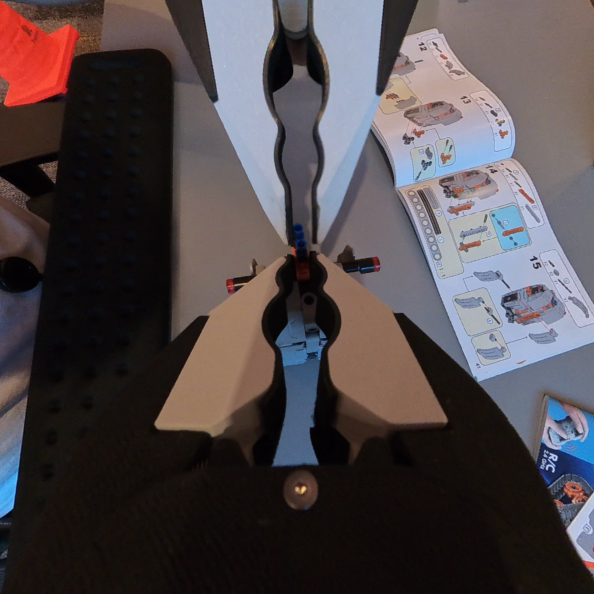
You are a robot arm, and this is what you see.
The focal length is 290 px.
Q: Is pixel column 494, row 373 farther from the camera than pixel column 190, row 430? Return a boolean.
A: true
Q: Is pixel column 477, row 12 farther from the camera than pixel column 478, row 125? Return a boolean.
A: true
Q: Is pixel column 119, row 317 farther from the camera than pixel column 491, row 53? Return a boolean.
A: false
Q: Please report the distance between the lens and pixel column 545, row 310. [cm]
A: approx. 24.8 cm
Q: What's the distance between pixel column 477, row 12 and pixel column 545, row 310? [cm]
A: approx. 35.8 cm
